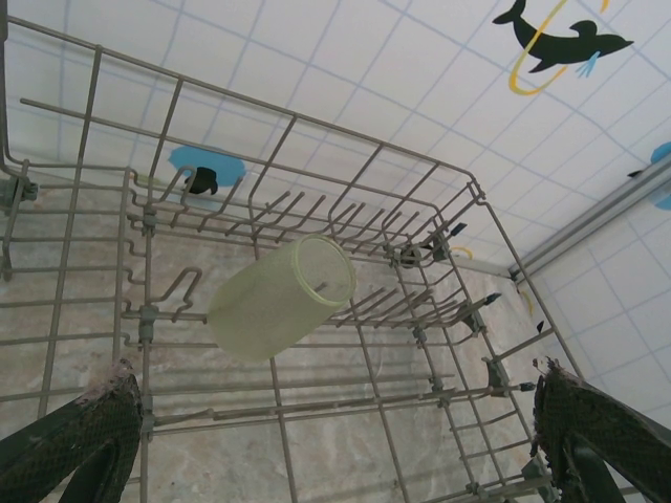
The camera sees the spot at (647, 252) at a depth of 654 mm.
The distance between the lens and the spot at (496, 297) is 467 mm.
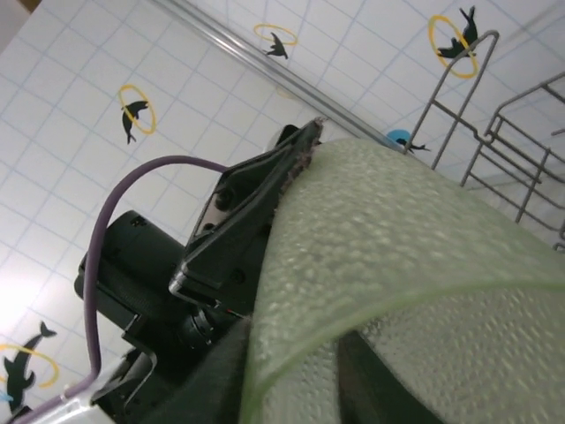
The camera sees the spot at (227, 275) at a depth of 148 mm.
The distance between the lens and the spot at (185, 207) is 740 mm.
